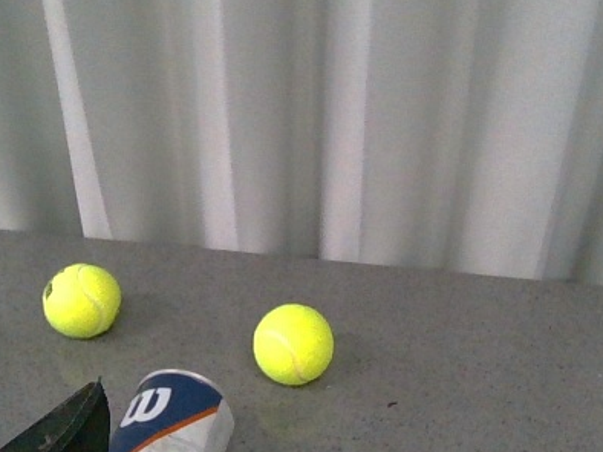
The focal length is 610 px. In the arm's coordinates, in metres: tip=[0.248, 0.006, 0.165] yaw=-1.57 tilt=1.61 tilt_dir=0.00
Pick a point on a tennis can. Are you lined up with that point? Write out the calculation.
Tennis can: at (169, 445)
Going straight down, the gripper lands: below the image
Offset right in the image ≈ -0.094 m
Offset up in the image ≈ 0.198 m
Image right, in the arm's axes = (cos(yaw), sin(yaw)) = (cos(-1.57), sin(-1.57)) = (0.001, -1.000)
Image up, in the arm's axes = (-sin(yaw), cos(yaw)) = (1.000, 0.001)
Move = offset right × image right + offset up × image up = -0.094 × (0.001, -1.000) + 0.198 × (1.000, 0.001) = (0.198, 0.094) m
Target = tip + move = (0.248, 0.006) + (0.198, 0.094) = (0.446, 0.100) m
Length of the move = √(0.198² + 0.094²) = 0.219 m
Lined up (within 0.02 m)? 0.219 ≥ 0.02, so no
